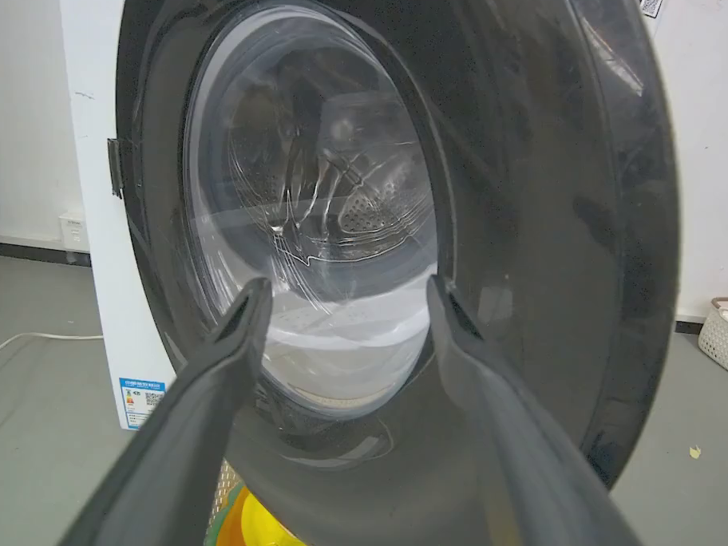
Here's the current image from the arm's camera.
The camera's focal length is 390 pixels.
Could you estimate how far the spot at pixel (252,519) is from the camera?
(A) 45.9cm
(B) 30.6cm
(A)
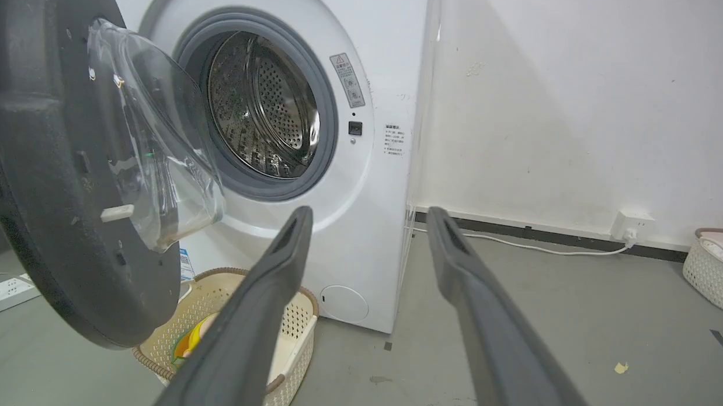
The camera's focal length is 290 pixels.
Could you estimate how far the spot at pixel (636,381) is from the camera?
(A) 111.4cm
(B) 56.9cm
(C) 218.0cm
(B)
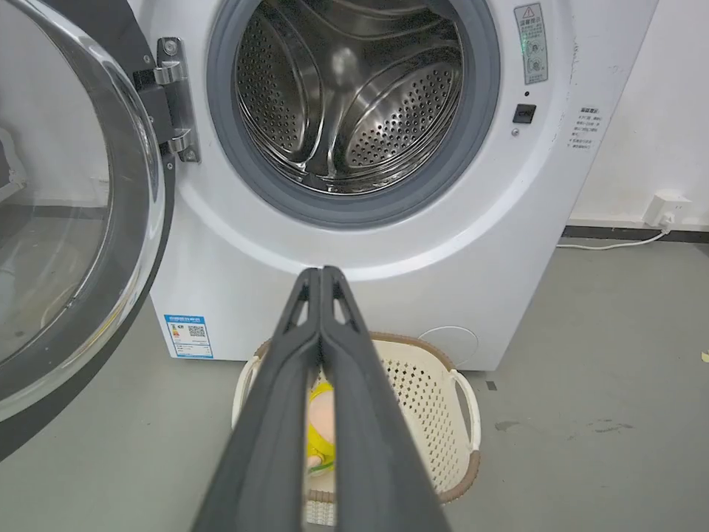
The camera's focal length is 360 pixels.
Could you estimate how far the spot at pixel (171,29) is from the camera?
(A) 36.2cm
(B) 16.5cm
(A)
